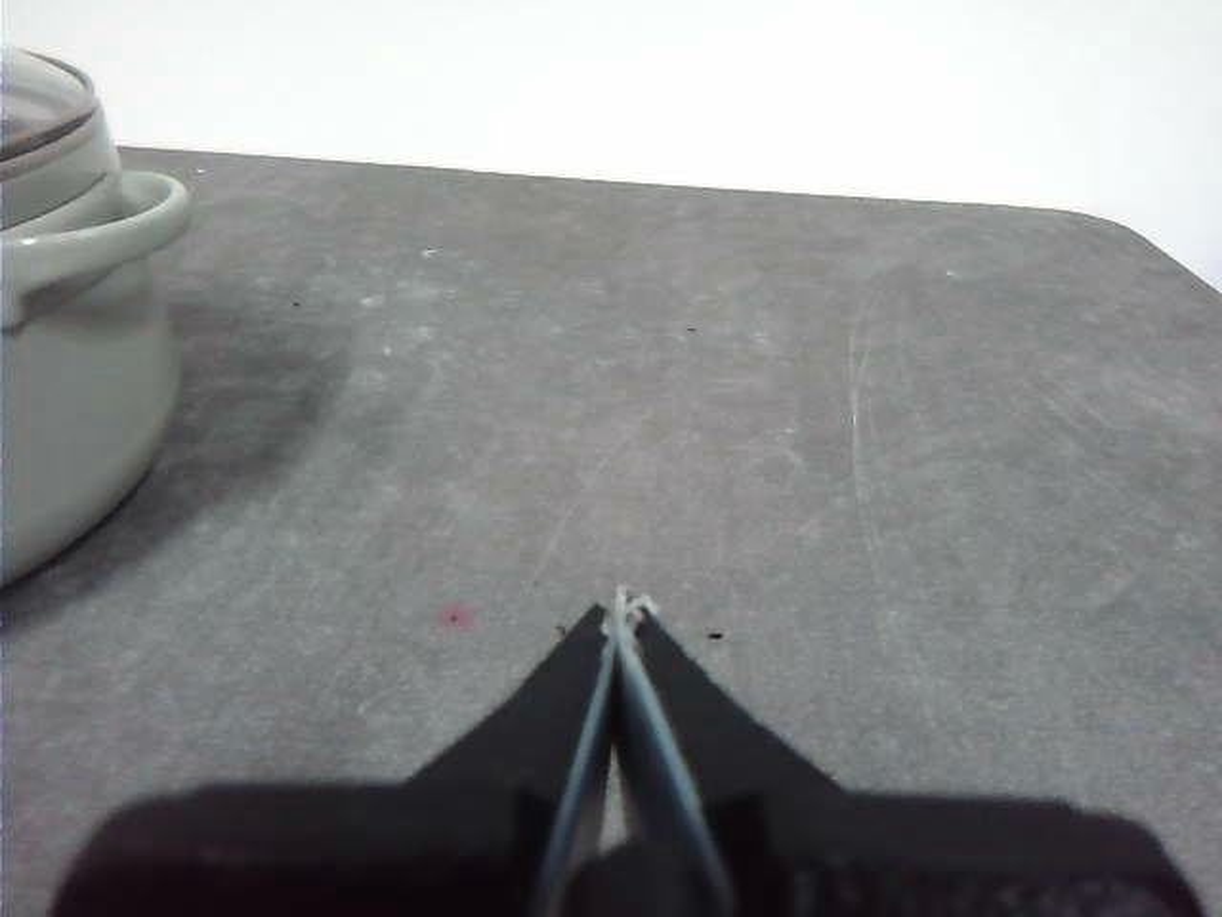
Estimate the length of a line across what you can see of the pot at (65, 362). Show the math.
Physical size ≈ 14.8 cm
Edge pixels: (95, 92), (95, 526)
Apparent size = 526 − 92 = 434 px
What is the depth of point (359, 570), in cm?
31.0
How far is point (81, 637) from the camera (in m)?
0.275
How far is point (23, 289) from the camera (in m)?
0.235
